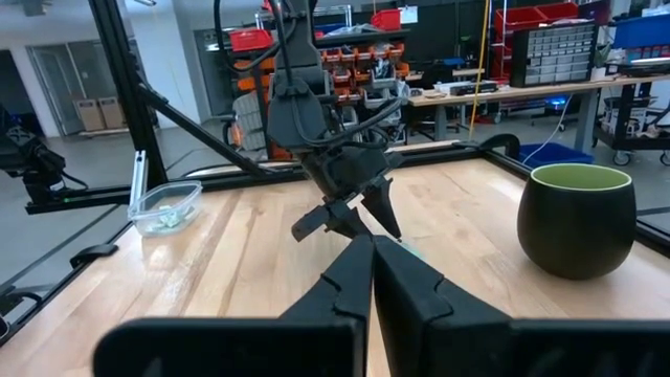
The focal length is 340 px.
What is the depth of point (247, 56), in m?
2.363
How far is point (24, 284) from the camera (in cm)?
202.2
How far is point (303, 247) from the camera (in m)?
0.476
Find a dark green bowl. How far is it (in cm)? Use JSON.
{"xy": [576, 221], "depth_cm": 32.1}
